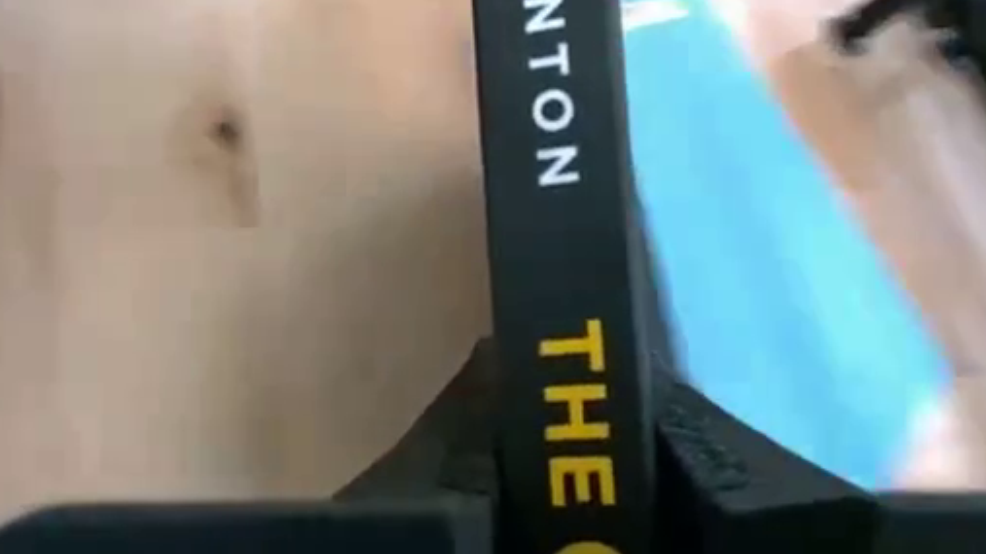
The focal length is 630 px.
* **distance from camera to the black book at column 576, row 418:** 6.1 cm
